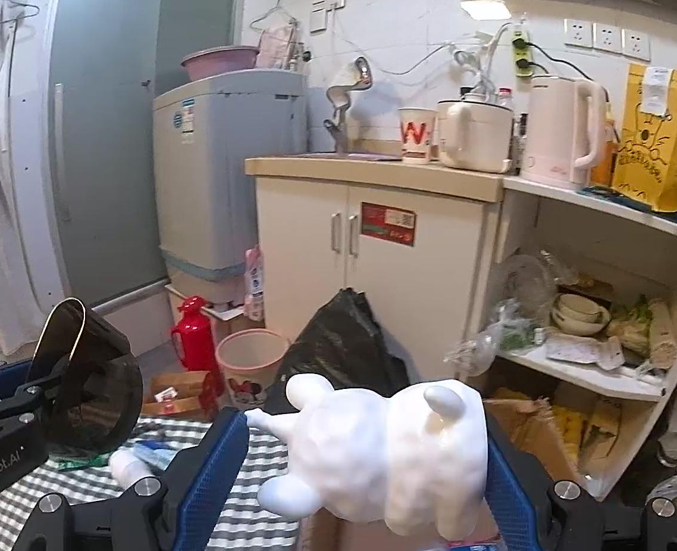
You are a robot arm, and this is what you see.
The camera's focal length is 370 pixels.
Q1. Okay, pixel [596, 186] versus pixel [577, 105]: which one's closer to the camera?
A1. Pixel [577, 105].

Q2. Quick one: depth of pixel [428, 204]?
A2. 29 in.

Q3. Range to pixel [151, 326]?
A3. 58 in.

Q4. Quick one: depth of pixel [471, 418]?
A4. 4 in.

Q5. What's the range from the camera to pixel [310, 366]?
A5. 35 in.

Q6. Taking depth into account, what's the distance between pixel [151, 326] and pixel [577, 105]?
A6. 66 in.

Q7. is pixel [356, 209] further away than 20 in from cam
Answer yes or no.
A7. Yes.

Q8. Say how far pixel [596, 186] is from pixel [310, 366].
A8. 32 in.

